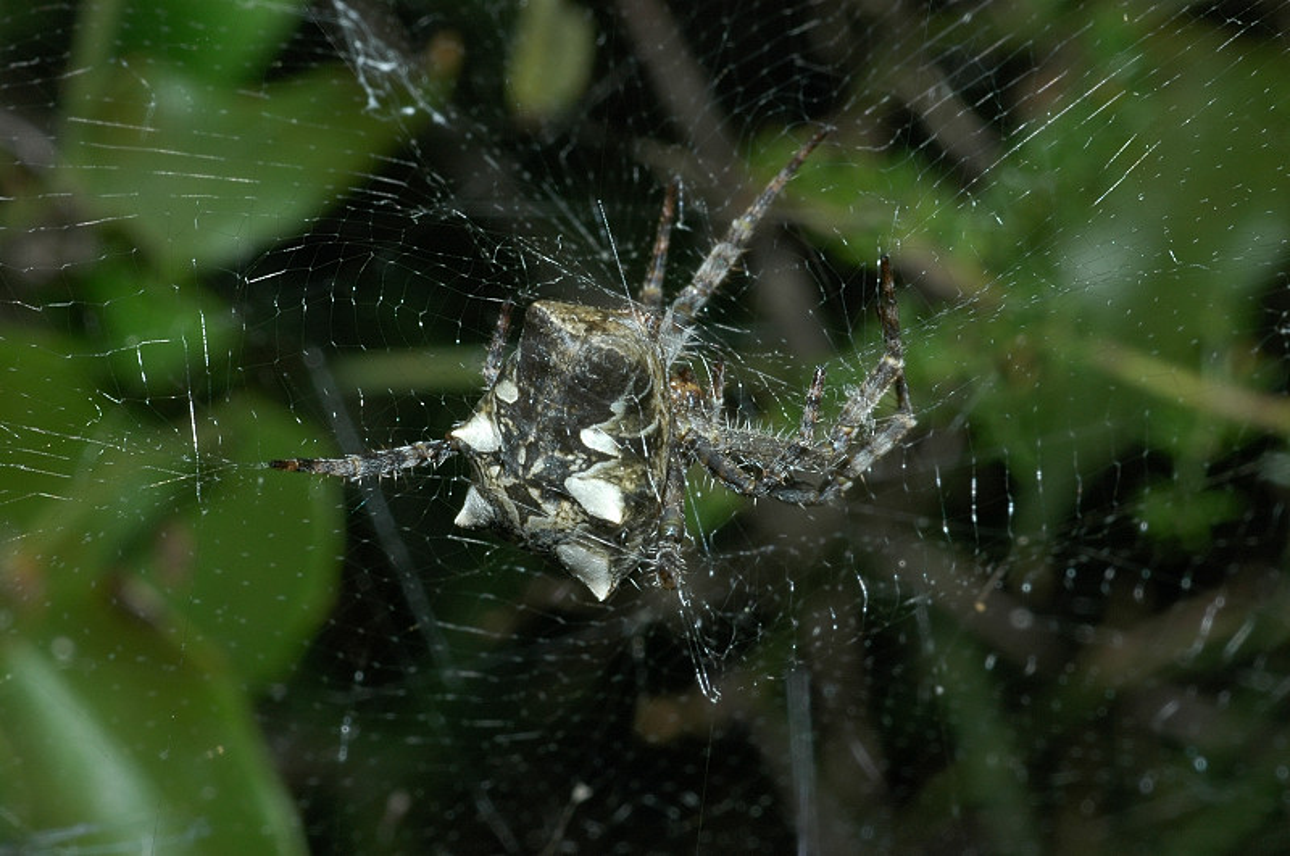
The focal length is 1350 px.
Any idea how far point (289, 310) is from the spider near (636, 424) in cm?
Approximately 2.1 cm
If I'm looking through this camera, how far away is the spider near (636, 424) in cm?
Approximately 6.3 cm
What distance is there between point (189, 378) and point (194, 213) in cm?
Approximately 1.0 cm
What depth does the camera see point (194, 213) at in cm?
Approximately 7.8 cm
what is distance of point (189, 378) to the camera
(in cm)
Approximately 7.5 cm
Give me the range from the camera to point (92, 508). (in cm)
Approximately 7.3 cm
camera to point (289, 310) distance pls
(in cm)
Approximately 7.2 cm
